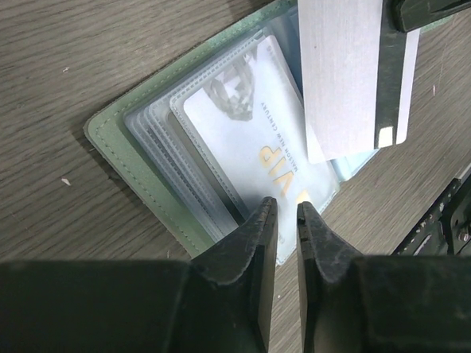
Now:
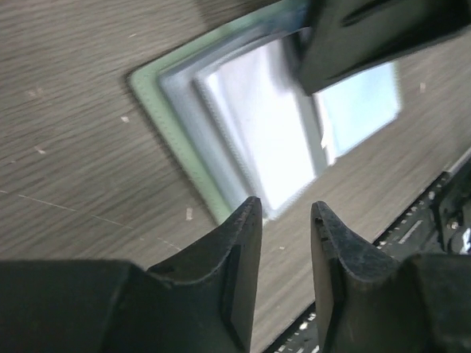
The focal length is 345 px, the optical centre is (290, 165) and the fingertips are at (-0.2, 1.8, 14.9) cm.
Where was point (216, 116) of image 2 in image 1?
[200, 147]
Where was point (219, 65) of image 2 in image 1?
[198, 87]
